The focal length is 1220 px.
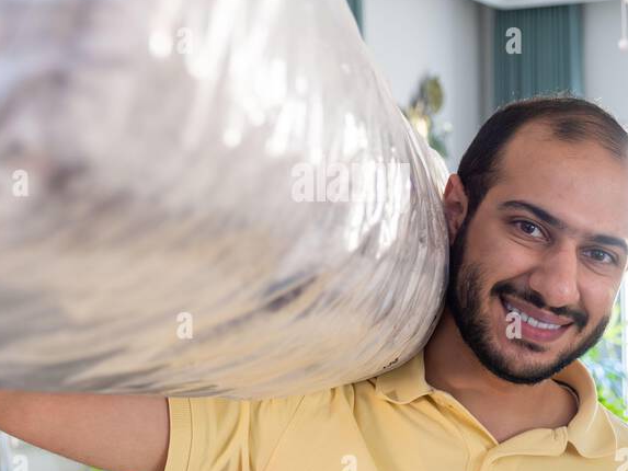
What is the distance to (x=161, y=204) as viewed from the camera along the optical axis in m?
0.22

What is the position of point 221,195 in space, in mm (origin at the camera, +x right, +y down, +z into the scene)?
(-18, -8, 234)

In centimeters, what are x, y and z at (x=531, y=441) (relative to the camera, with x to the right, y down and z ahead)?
(19, 18, 108)

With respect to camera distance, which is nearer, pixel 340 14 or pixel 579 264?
pixel 340 14

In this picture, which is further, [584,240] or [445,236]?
[584,240]

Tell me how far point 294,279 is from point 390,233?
0.32ft

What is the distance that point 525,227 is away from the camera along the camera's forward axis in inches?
33.6

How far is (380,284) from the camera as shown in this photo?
0.41 metres

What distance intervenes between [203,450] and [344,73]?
706mm

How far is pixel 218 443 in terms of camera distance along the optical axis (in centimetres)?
99

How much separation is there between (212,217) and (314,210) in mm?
57

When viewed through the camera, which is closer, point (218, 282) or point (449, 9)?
point (218, 282)

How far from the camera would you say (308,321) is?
0.34 meters

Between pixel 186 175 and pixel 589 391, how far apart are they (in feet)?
3.29

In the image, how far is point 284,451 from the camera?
1.04 metres

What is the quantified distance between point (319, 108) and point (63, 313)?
0.07m

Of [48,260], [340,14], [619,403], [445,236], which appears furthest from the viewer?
[619,403]

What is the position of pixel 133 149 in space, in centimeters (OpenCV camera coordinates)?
(-3, -1, 20)

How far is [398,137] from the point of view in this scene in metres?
0.41

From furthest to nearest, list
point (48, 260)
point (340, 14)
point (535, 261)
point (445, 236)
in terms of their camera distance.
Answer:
point (535, 261), point (445, 236), point (340, 14), point (48, 260)

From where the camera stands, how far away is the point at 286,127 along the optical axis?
0.81 feet

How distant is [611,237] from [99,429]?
383 mm

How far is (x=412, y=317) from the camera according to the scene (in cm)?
51
